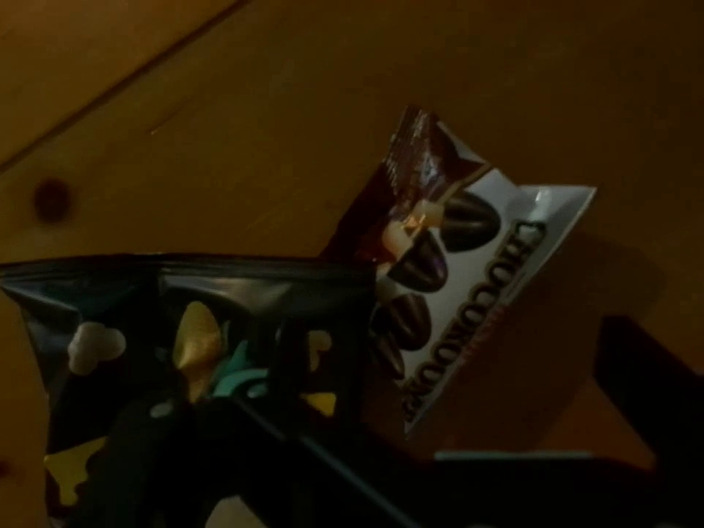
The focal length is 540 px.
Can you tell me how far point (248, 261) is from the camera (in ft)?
0.596

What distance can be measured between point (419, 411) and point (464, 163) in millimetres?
88

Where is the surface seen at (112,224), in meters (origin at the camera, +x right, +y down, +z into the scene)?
(-0.097, -0.016, 0.219)

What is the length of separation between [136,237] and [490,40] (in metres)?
0.157

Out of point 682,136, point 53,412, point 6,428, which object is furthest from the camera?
point 6,428

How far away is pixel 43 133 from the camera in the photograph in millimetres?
216

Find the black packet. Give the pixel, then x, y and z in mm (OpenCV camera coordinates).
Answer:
(190,293), at (-56, 10, 185)

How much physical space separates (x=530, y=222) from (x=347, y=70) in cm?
9.0

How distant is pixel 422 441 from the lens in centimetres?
22.1

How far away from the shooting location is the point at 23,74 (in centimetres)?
21.4

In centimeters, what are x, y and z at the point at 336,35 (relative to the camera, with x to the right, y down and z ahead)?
(-0.6, -8.5, 20.1)

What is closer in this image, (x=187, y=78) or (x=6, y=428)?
(x=187, y=78)

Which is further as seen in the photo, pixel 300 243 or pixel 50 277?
pixel 300 243

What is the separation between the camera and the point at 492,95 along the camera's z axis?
199 mm

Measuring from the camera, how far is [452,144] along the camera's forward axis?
19.1 cm

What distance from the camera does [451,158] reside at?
7.30 inches

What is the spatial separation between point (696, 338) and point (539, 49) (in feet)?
0.409

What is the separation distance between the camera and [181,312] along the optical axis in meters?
0.186
